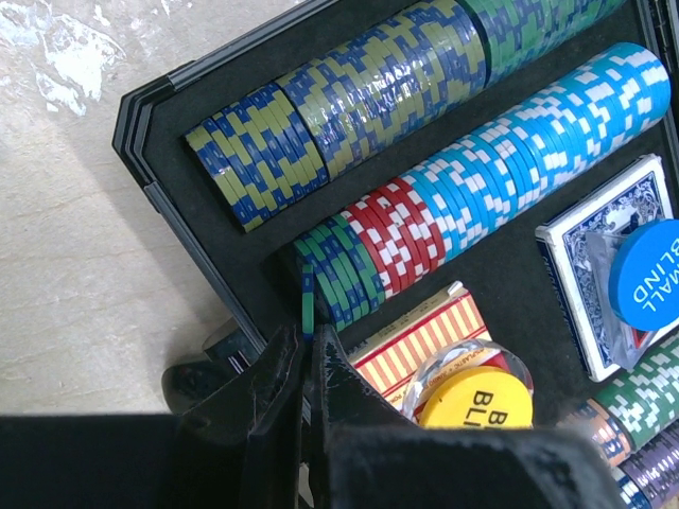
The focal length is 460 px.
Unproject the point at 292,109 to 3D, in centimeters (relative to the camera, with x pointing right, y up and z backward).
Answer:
(-1.5, 4.6, -14.4)

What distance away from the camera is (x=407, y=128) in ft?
0.525

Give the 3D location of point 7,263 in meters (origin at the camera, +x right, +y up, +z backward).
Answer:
(-0.140, -0.004, -0.188)

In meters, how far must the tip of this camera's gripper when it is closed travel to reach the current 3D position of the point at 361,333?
0.042

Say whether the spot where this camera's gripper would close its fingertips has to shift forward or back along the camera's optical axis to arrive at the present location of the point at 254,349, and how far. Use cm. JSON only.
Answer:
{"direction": "forward", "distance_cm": 2.7}

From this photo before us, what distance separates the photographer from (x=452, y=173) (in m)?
0.167

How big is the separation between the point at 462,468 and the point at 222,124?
5.28 inches

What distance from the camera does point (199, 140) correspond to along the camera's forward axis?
0.143 meters

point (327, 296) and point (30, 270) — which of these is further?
point (30, 270)

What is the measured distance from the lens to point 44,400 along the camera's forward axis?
0.206 metres

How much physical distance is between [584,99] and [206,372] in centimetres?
18.5

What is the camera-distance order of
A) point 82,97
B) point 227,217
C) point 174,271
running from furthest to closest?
point 174,271
point 82,97
point 227,217

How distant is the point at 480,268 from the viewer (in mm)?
194

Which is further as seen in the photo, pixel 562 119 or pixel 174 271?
pixel 174 271

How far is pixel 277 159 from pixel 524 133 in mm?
94

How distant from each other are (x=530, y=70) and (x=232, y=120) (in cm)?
11.8

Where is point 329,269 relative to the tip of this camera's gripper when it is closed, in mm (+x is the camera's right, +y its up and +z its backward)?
(6, 21, -13)

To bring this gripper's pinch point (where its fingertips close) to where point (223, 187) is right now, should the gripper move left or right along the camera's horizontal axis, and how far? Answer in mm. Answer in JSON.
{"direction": "left", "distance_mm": 26}

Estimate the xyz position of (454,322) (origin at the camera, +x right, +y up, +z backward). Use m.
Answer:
(0.047, -0.028, -0.186)

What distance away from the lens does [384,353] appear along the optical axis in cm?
18.0

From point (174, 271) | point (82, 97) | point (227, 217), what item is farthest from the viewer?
point (174, 271)

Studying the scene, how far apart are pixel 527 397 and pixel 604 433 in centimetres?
6.9

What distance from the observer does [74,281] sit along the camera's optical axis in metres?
0.197

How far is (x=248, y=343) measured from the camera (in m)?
0.174

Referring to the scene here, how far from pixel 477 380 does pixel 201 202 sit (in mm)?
124

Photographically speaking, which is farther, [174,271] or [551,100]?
[174,271]

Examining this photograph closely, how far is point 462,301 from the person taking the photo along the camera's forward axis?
7.27 inches
